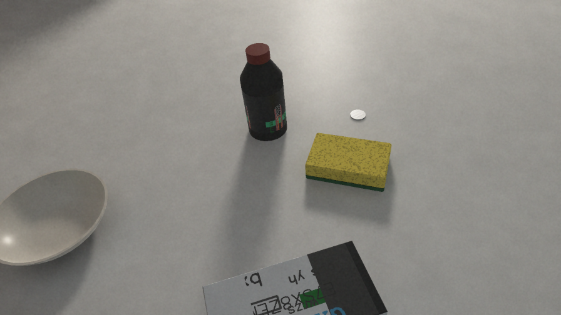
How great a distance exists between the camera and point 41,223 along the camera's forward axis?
0.490m

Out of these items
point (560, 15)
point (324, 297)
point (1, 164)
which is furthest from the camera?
point (560, 15)

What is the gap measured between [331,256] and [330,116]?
291 mm

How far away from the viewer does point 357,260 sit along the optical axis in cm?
34.2

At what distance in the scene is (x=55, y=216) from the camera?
496 mm

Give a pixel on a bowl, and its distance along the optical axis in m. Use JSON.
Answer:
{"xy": [50, 215], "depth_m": 0.497}

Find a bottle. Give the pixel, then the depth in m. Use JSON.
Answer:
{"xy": [263, 94], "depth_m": 0.510}

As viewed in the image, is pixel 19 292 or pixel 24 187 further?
pixel 24 187

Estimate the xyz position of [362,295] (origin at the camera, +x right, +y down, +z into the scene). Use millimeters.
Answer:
(65, 111, 319)

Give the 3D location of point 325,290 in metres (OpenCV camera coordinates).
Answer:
(0.037, 0.109, 0.325)

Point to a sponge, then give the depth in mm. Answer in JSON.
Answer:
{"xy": [349, 161], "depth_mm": 493}

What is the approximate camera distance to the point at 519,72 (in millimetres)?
635

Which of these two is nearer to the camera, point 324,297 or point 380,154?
point 324,297

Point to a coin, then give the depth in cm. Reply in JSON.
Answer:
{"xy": [357, 115], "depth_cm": 58.9}

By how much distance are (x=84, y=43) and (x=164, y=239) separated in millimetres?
556

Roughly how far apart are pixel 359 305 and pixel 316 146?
0.790 feet

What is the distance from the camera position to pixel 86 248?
1.522ft

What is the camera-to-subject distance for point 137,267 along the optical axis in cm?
44.0

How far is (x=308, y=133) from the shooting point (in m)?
0.573

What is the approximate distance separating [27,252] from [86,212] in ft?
0.245

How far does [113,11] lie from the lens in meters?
0.920
